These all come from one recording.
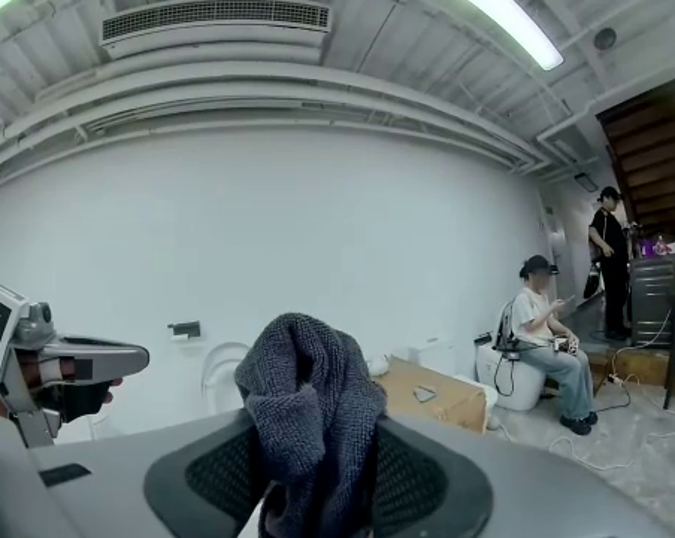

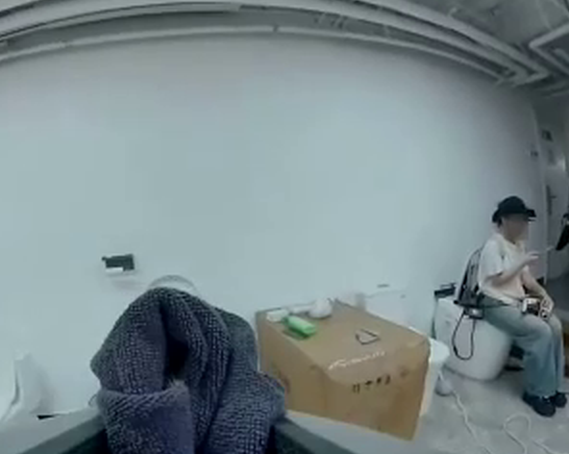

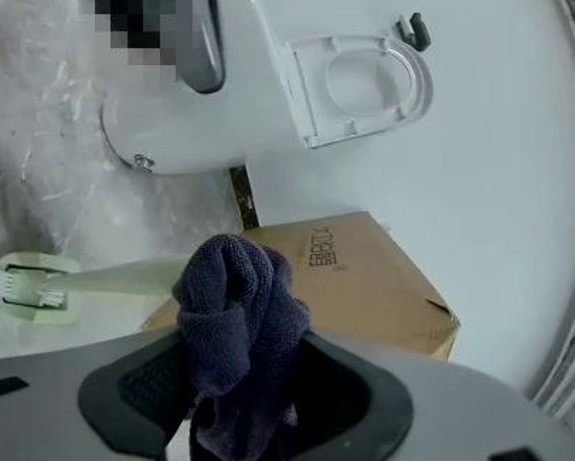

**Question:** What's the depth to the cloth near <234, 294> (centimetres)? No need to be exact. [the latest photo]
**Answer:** 9 cm.

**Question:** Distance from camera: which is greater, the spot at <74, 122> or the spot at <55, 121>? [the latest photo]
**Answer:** The spot at <74, 122>.

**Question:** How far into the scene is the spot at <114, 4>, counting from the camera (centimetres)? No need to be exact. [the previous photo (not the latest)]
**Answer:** 118 cm.

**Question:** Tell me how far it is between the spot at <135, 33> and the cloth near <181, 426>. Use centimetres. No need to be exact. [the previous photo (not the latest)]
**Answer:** 199 cm.

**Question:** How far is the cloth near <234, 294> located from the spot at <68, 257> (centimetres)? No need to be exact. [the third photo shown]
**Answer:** 41 cm.

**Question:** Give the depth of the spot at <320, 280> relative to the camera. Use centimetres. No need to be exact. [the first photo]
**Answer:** 145 cm.

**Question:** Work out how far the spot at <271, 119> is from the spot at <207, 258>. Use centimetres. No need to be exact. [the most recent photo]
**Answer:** 33 cm.

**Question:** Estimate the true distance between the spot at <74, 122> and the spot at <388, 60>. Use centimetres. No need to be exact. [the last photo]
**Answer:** 96 cm.

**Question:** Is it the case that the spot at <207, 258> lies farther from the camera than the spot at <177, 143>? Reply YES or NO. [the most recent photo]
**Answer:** NO.

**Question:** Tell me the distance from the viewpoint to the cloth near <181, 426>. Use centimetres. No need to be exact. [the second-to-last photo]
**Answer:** 7 cm.

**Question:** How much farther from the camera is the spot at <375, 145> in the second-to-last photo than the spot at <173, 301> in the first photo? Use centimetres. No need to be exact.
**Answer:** 98 cm.

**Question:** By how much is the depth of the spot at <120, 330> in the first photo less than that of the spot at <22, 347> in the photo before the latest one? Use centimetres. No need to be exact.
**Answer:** 18 cm.

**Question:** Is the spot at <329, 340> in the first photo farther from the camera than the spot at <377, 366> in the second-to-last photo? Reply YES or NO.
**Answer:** NO.

